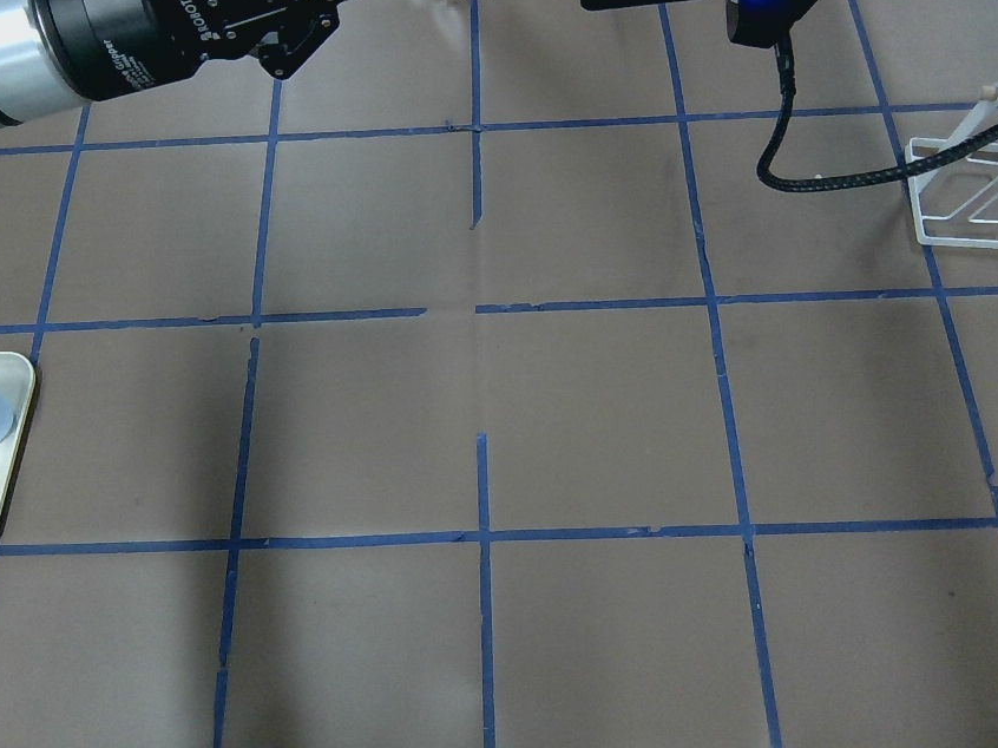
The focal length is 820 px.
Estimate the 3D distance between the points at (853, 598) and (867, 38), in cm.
66.2
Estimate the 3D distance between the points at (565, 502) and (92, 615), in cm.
45.9
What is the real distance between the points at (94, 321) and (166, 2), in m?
0.561
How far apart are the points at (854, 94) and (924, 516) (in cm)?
49.4
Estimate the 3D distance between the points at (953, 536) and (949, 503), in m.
0.030
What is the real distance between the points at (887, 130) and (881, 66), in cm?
9.6
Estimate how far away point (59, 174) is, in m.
0.990
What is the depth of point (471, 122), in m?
0.988
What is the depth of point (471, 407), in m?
0.839
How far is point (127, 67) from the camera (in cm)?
43.1
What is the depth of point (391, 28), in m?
1.051
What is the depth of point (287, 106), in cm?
100.9
